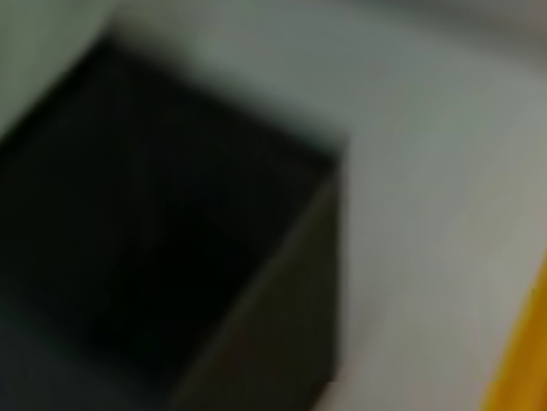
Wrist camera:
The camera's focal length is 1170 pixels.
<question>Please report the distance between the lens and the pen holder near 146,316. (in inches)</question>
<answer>14.5</answer>
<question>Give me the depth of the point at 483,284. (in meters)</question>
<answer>0.373</answer>
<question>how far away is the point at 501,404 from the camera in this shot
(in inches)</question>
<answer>10.0</answer>
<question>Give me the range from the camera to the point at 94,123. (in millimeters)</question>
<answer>312</answer>
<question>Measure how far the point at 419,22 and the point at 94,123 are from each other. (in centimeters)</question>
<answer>16.5</answer>
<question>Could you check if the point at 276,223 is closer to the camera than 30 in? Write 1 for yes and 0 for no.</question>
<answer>1</answer>
